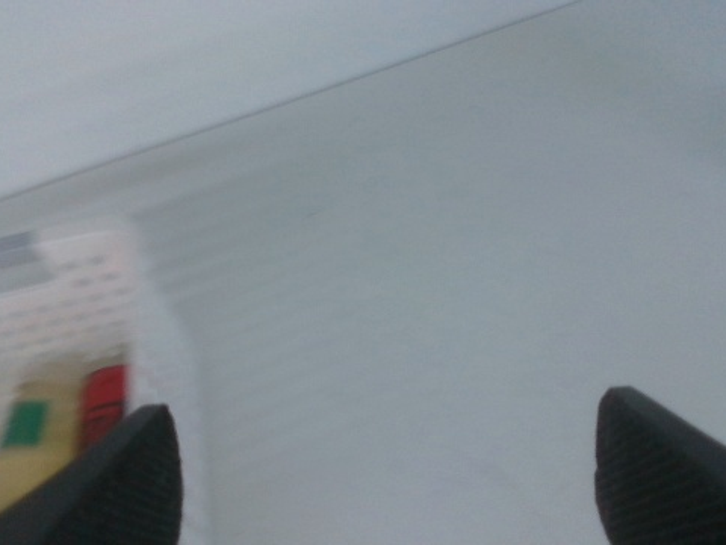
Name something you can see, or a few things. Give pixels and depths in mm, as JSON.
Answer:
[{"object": "yellow tea bottle", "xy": [2, 470], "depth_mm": 394}, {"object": "red can", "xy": [105, 400], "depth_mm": 443}]

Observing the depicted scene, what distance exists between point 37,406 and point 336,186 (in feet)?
0.880

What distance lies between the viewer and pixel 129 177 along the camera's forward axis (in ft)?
1.945

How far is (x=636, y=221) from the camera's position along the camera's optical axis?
19.61 inches

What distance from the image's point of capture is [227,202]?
0.566 m

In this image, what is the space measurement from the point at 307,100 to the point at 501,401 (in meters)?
0.320

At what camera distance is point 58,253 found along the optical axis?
0.360 meters

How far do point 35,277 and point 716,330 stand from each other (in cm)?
41.4

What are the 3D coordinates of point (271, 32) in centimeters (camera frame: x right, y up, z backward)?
(-6.9, 18.2, -52.1)

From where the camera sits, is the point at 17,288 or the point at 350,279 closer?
the point at 17,288

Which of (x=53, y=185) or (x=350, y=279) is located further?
(x=53, y=185)

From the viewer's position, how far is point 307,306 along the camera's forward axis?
50.3 centimetres

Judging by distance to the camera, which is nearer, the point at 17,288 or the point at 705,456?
the point at 705,456

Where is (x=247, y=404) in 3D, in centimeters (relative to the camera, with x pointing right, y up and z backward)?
(-7.9, -9.0, -46.8)

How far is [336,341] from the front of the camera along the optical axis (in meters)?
0.483

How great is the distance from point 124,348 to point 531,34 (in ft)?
1.416

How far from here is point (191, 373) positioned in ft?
1.544

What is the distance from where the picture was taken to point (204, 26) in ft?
1.640
